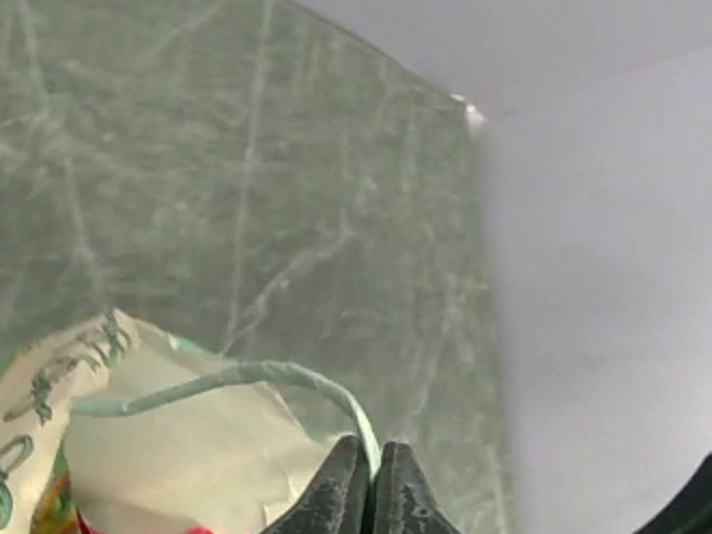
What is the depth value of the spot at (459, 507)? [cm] The spot at (459, 507) sits about 80.8 cm away.
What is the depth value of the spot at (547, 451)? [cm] The spot at (547, 451) sits about 92.9 cm away.
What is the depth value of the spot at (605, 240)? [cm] The spot at (605, 240) sits about 92.1 cm away.
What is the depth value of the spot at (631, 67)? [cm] The spot at (631, 67) sits about 92.5 cm away.
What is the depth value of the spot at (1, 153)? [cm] The spot at (1, 153) sits about 51.2 cm away.
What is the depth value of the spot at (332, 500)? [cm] The spot at (332, 500) sits about 10.8 cm away.
